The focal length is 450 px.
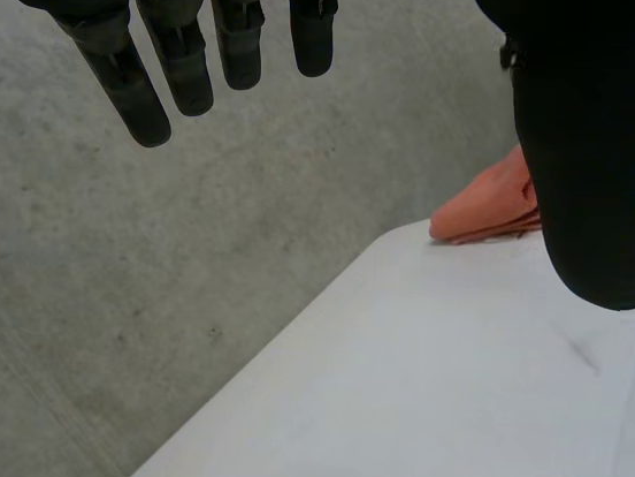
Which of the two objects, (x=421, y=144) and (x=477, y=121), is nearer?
(x=421, y=144)

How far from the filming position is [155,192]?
68.5cm

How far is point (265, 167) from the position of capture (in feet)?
2.697

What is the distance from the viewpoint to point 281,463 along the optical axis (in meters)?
0.425

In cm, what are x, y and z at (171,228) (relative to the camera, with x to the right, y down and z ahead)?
(-22.1, -1.5, 69.0)

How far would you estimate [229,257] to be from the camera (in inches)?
29.18

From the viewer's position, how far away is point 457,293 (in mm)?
536

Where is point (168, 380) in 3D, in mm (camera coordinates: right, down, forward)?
(-211, 202, 643)

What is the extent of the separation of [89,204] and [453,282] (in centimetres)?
49.9

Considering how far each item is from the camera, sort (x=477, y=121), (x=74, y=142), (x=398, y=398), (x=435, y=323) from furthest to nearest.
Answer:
(x=477, y=121) → (x=74, y=142) → (x=435, y=323) → (x=398, y=398)

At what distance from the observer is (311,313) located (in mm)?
763

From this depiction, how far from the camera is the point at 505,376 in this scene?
1.199 ft

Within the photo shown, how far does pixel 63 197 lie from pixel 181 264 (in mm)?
182

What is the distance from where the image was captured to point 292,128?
0.883 metres

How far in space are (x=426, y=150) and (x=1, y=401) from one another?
0.992 m

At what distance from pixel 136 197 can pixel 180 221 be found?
0.072m

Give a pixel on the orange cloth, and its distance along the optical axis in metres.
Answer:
[491, 206], 0.593 metres

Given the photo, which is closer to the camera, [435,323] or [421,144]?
[435,323]
